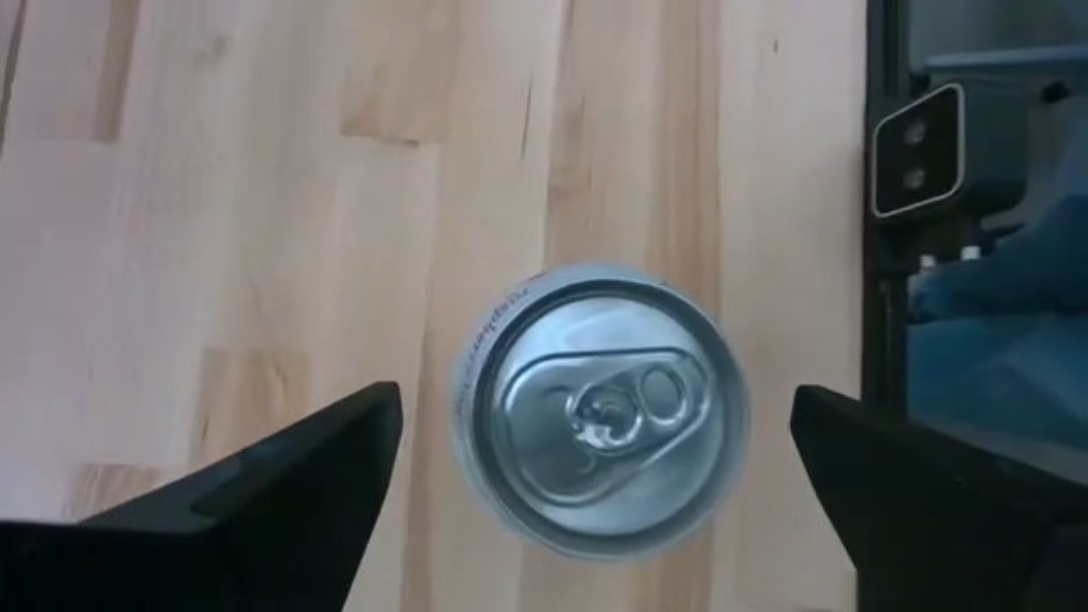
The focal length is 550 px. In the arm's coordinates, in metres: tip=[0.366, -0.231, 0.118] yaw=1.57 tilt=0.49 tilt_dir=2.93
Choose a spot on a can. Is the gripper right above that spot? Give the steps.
Can: at (599, 403)
Spot straight below the gripper: (599, 407)
Offset right in the picture ≈ 0.000 m
Offset up in the picture ≈ 0.001 m
Picture right, in the arm's axes = (cos(yaw), sin(yaw)) = (cos(1.57), sin(1.57)) = (0.001, 1.000)
Picture up, in the arm's axes = (-sin(yaw), cos(yaw)) = (-1.000, 0.001)
Move = offset right × picture right + offset up × picture up = 0.000 × (0.001, 1.000) + 0.001 × (-1.000, 0.001) = (-0.001, 0.000) m
Goal = tip + move = (0.366, -0.231) + (-0.001, 0.000) = (0.365, -0.231) m
Length of the move = √((-0.001)² + 0.000²) = 0.001 m
Lined up (within 0.02 m)? 0.001 < 0.02, so yes
